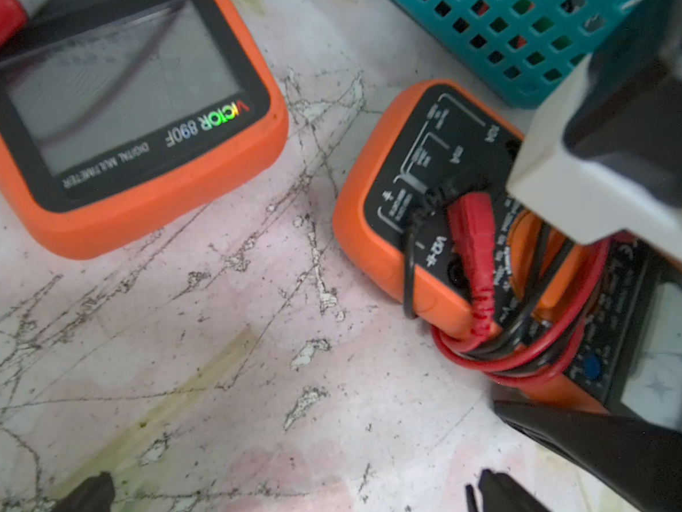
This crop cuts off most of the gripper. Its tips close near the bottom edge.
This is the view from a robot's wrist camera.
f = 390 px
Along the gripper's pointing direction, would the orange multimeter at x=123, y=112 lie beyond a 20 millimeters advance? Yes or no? yes
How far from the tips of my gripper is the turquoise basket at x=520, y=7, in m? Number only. 0.187
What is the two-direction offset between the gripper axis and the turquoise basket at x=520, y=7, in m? right: 0.090, then up: 0.109
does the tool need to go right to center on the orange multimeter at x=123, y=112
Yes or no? no
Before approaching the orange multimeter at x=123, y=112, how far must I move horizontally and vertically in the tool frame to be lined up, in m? left: 0.047, then up: 0.078
